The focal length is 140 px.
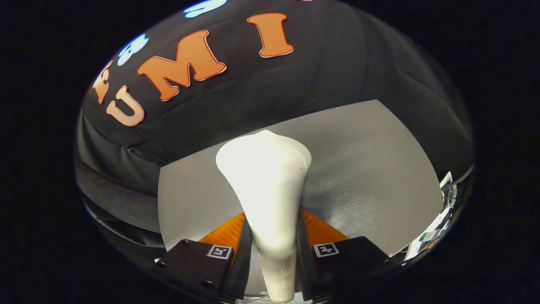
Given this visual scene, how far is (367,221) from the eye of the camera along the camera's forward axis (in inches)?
5.00

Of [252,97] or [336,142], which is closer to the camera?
[336,142]

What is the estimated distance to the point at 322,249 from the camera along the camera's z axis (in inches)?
2.39

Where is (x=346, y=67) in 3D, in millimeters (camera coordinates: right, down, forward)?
(433, -614, 559)

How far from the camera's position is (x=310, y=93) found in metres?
0.73

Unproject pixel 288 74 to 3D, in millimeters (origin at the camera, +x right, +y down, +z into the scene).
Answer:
(78, -499, 599)

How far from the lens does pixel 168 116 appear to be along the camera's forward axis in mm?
608

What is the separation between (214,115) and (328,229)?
82.6 cm

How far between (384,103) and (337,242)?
99.0cm

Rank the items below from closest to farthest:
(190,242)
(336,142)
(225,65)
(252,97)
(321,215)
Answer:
(190,242) < (321,215) < (336,142) < (225,65) < (252,97)

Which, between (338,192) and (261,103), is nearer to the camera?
(338,192)

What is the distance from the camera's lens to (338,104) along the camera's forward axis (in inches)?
32.40

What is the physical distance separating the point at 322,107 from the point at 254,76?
0.51m

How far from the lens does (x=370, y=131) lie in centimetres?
18.8

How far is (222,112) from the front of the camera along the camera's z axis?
0.73 meters

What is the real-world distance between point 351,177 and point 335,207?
0.05m

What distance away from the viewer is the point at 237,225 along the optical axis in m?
0.11

